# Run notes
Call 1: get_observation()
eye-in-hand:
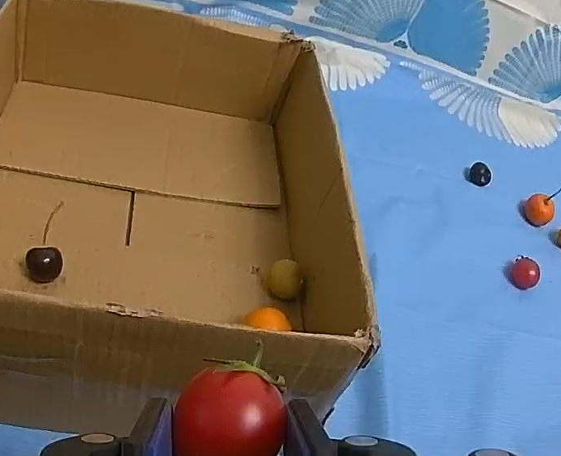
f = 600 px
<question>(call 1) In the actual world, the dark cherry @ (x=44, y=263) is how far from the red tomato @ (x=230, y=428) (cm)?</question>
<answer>29.6 cm</answer>
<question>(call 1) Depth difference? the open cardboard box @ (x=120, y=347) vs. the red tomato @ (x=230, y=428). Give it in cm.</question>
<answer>16.9 cm</answer>
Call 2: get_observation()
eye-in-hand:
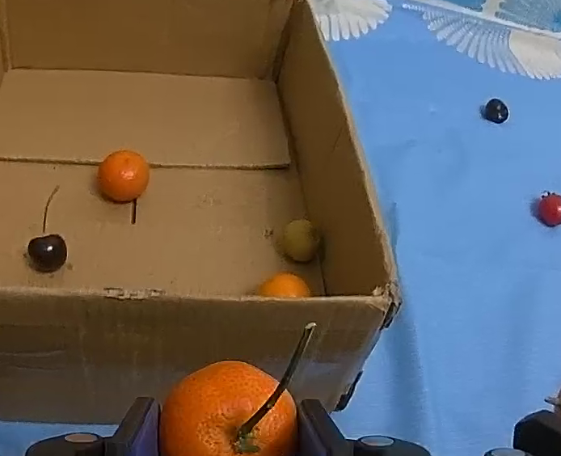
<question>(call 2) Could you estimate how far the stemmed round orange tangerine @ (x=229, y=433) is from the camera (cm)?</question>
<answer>12.8 cm</answer>
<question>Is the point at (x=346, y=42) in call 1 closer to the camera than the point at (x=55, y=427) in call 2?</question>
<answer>No</answer>
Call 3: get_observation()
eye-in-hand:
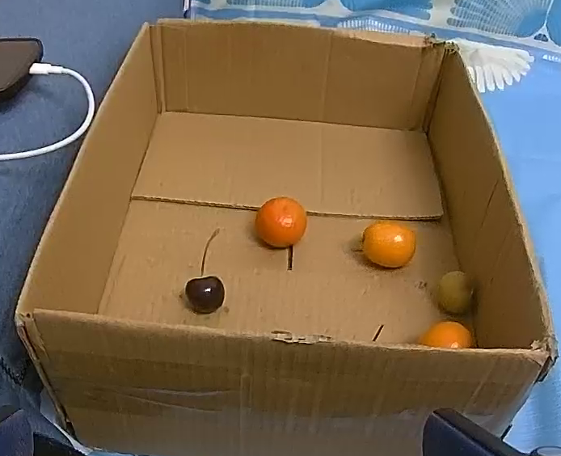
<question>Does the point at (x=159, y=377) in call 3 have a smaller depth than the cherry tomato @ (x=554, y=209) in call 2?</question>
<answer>Yes</answer>
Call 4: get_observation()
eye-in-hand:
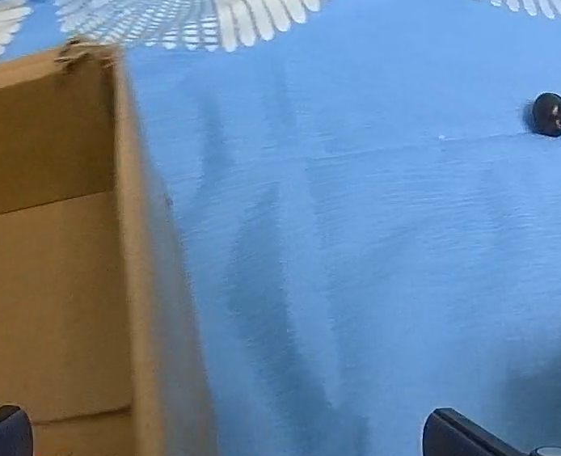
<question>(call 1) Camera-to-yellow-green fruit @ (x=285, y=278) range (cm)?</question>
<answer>43.6 cm</answer>
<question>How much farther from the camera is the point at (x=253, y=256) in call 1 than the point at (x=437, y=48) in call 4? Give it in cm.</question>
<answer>6.9 cm</answer>
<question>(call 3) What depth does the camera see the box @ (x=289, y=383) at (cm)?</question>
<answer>29.6 cm</answer>
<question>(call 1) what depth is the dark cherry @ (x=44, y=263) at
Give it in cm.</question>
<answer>38.4 cm</answer>
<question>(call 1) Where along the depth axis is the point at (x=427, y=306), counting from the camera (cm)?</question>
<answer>52.5 cm</answer>
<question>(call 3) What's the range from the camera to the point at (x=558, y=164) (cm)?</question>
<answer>59.1 cm</answer>
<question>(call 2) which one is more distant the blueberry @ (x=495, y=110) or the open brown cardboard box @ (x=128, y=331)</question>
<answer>The blueberry</answer>
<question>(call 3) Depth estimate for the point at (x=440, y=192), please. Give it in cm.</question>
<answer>51.2 cm</answer>
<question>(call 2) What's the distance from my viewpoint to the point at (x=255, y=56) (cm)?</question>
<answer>55.0 cm</answer>
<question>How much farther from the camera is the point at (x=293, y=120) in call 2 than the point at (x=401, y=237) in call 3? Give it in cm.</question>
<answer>7.8 cm</answer>
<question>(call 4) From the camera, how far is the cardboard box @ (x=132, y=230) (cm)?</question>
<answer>19.7 cm</answer>
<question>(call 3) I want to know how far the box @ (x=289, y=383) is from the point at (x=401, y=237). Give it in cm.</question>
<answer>17.6 cm</answer>
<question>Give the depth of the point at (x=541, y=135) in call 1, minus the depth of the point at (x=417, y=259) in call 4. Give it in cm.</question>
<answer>49.8 cm</answer>
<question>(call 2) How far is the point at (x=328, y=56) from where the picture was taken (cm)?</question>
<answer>43.8 cm</answer>
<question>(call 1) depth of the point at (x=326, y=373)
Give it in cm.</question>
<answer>32.7 cm</answer>
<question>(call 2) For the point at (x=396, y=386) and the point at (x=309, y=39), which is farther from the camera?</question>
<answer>The point at (x=309, y=39)</answer>
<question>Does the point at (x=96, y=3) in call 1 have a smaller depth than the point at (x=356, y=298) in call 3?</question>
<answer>No</answer>
